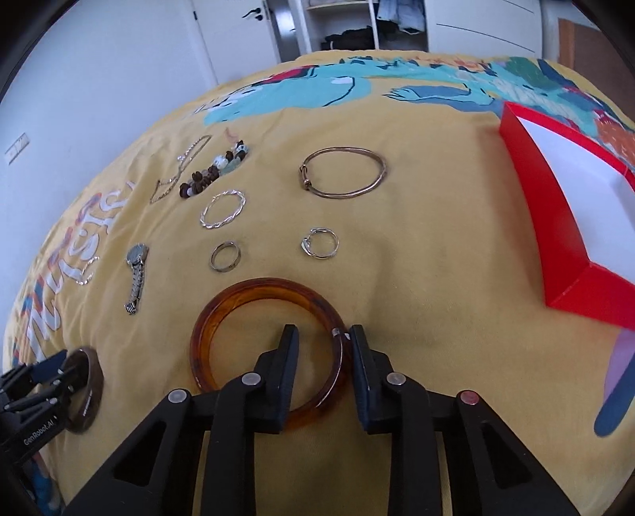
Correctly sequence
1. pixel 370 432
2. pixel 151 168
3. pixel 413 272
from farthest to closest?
pixel 151 168 > pixel 413 272 > pixel 370 432

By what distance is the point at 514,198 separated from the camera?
0.12 meters

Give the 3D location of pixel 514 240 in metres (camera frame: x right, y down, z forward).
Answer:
(0.110, -0.018, 0.109)

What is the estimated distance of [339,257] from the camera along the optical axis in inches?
5.03

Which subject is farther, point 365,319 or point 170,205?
point 170,205

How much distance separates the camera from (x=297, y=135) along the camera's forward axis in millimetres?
220

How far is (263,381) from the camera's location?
7.5cm

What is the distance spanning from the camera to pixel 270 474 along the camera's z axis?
7.1 cm

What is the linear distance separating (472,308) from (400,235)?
55 millimetres

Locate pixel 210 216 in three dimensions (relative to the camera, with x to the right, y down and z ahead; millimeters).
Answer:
(-87, -42, 171)

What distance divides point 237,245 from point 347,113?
207mm

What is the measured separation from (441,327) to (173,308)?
0.14m

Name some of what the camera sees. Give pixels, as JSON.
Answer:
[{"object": "red box", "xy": [556, 237]}, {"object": "amber bangle", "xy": [270, 349]}]

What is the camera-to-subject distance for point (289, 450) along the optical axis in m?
0.08

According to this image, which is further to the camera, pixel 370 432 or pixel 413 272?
pixel 413 272

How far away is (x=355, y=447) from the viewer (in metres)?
0.07

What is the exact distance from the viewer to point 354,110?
243 mm
